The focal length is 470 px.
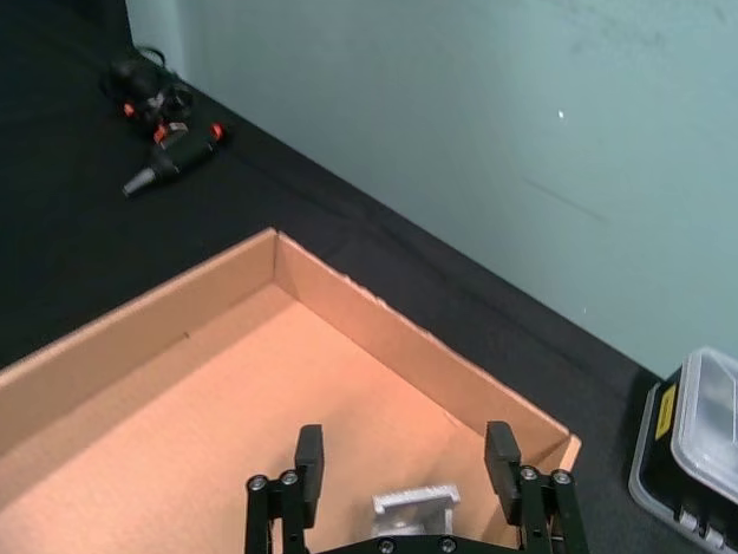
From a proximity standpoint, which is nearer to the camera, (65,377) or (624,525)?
(65,377)

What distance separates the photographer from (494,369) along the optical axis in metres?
0.29

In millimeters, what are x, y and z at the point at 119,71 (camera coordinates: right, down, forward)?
(-202, -167, 375)

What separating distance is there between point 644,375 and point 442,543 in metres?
0.26

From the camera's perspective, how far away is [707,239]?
19.48 inches

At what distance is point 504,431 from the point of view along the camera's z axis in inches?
6.00

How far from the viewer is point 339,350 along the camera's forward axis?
0.894ft

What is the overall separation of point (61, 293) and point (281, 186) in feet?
0.59

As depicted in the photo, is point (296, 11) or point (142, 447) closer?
point (142, 447)

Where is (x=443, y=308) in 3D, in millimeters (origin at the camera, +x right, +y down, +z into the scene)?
(51, 22, 319)

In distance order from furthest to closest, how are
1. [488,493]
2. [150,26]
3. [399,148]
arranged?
1. [150,26]
2. [399,148]
3. [488,493]

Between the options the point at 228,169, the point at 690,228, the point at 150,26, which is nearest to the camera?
the point at 228,169

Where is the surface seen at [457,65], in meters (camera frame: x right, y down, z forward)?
(0.111, -0.266, 0.582)

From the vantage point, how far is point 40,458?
0.647ft

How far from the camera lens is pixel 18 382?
7.24 inches

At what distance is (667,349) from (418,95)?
0.46 meters

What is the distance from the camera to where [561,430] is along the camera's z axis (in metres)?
0.22

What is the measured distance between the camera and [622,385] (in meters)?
0.30

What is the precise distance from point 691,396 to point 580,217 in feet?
1.21

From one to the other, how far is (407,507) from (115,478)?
4.95 inches

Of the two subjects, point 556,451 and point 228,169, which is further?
point 228,169

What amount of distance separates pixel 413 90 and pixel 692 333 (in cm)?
46.8

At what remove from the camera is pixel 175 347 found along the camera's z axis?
0.821 feet
